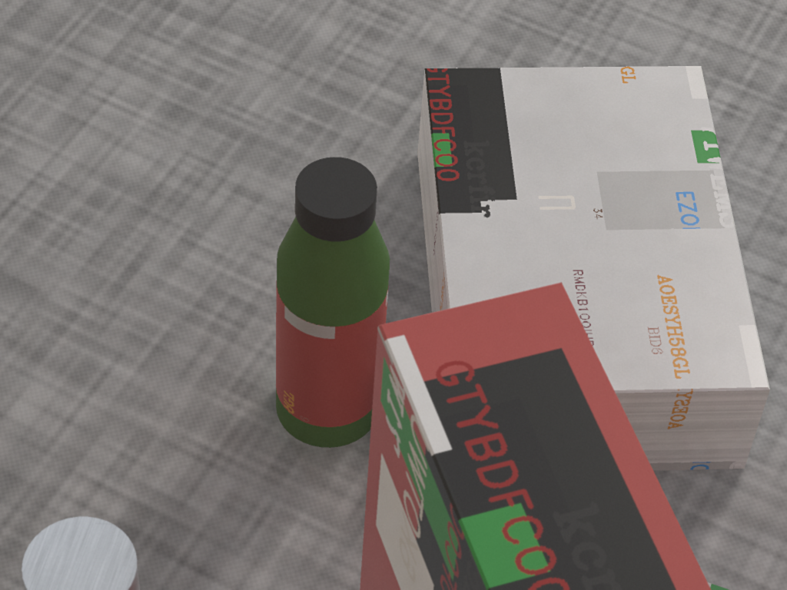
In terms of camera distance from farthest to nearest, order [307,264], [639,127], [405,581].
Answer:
[639,127]
[307,264]
[405,581]

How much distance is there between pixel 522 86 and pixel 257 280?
143 millimetres

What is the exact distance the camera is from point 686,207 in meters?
0.862

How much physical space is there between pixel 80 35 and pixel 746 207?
0.326 meters

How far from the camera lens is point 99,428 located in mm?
848

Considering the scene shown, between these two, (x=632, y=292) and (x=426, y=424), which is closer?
(x=426, y=424)

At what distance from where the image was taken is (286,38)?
0.993 m

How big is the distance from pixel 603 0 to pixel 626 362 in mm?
273

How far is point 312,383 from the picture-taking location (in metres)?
0.813

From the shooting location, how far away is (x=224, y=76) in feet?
3.201

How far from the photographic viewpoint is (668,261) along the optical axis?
2.766 ft

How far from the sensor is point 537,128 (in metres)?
0.886

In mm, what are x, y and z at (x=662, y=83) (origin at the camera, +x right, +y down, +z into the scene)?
(118, -93, 906)

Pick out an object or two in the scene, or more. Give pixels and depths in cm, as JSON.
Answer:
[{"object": "bottle", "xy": [330, 305], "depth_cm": 77.3}]

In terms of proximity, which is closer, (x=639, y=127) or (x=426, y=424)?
(x=426, y=424)

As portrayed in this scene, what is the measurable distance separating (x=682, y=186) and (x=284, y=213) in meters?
0.180

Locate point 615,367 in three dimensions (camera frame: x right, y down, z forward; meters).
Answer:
(0.087, 0.028, 0.808)

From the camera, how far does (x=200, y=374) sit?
0.867m
